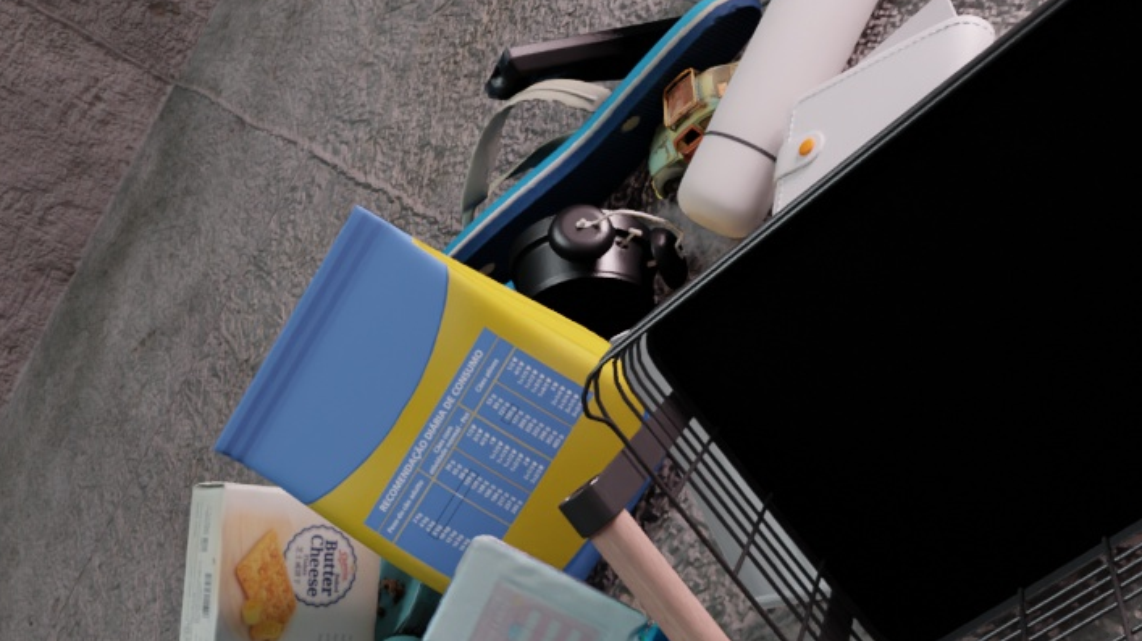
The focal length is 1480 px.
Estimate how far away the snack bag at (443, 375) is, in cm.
80.2
